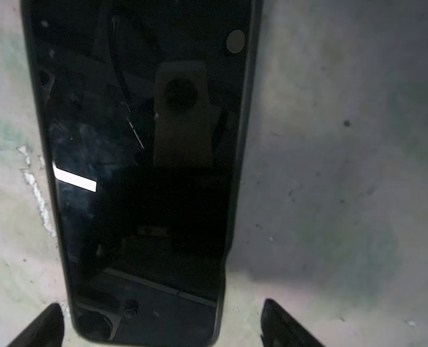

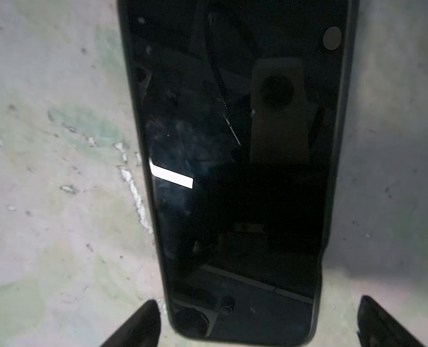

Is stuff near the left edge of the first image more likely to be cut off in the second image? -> no
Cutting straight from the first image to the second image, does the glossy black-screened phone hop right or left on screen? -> right
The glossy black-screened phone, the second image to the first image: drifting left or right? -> left
